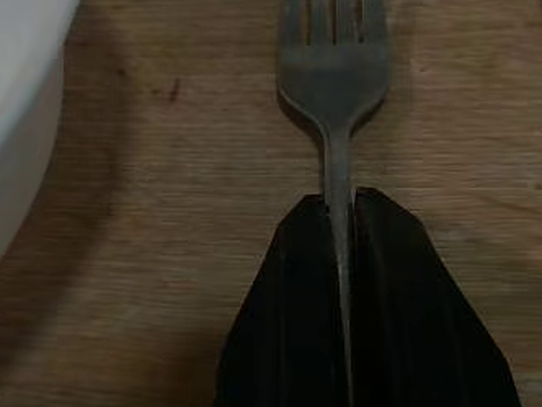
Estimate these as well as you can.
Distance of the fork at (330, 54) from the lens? Roughly 12.0 cm.
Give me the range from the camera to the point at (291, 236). It's 8.9 cm away.
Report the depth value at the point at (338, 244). It's roughly 9.7 cm from the lens.
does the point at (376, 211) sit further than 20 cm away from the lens no
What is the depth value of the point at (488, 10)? About 13.8 cm.
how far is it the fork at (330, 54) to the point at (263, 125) It's about 1.9 cm.
